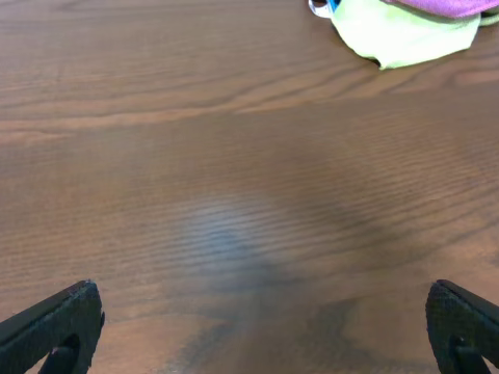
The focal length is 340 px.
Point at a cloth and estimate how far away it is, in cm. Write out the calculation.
Position in the image: (394, 34)
Edges: (335, 28), (468, 45)
Span in the image = √((468 − 335)² + (45 − 28)²) = 134 px
Real span ≈ 14.6 cm
Depth = focal length × real span ÷ span in the image = 340 × 14.6 ÷ 134 = 37.0 cm
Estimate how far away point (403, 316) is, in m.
0.199
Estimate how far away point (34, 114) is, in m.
0.305
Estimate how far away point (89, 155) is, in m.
0.276
